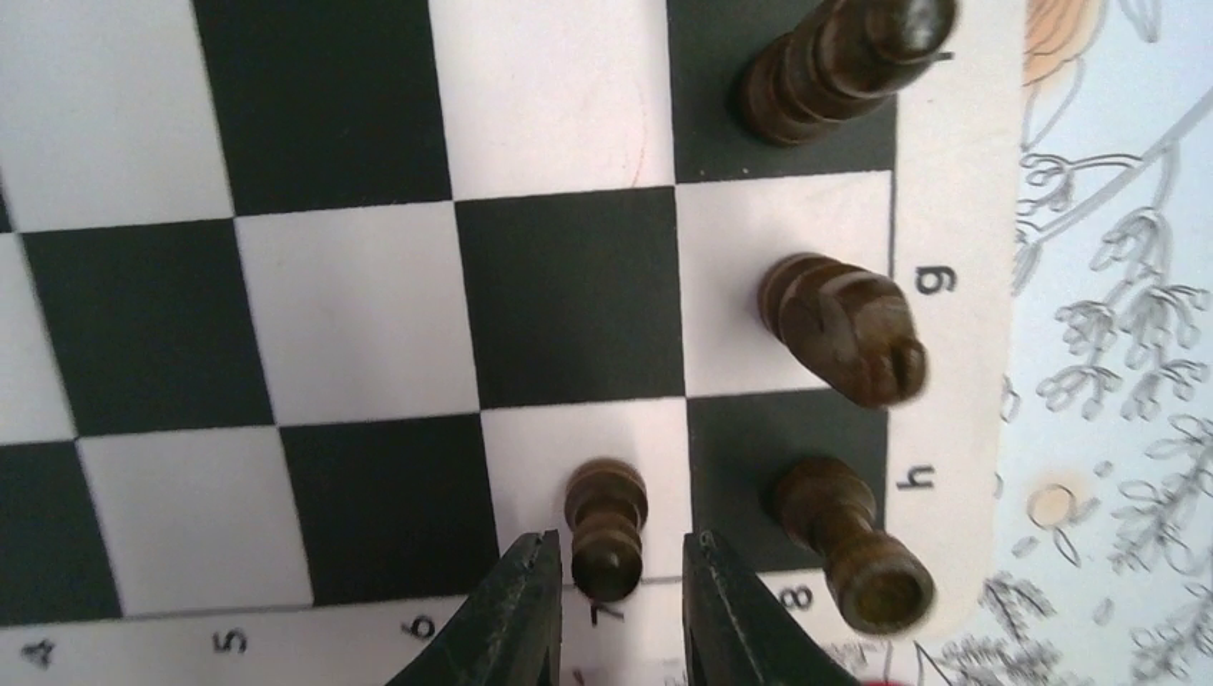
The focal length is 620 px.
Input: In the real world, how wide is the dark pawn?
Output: 12 millimeters
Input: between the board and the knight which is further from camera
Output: The board
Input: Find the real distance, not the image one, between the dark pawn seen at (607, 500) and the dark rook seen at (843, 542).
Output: 38 millimeters
